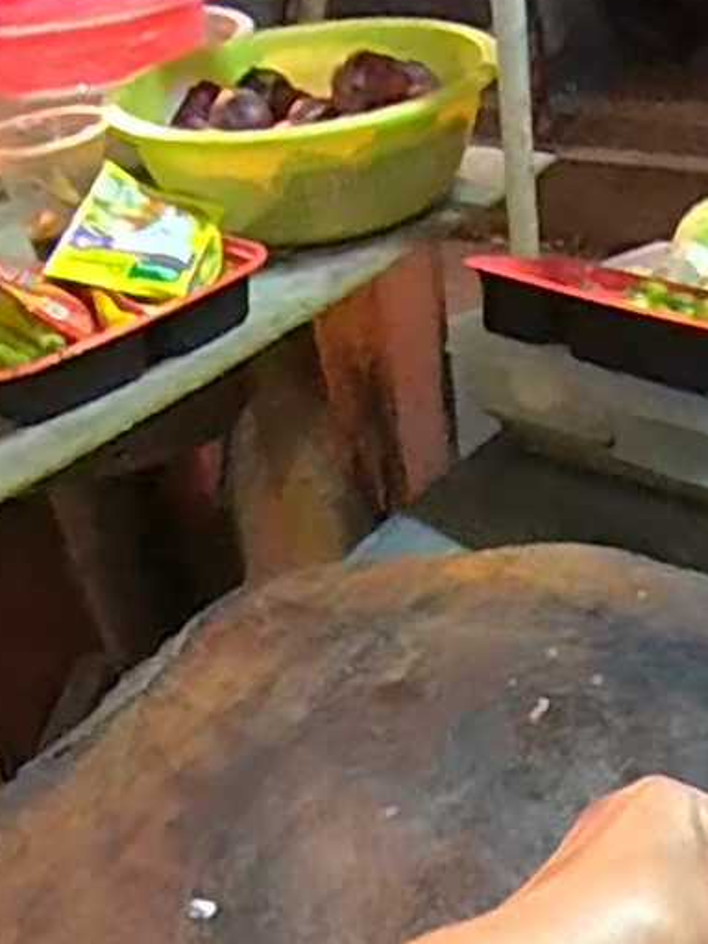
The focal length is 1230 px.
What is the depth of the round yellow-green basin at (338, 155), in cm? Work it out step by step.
Edges: (106, 128), (496, 78)
Real span: about 30.7 cm
Apparent span = sqrt((496 - 106)^2 + (128 - 78)^2) = 393 px
Distance from the camera = focal length * real span / apparent span = 1230 * 30.7 / 393 = 96.1 cm
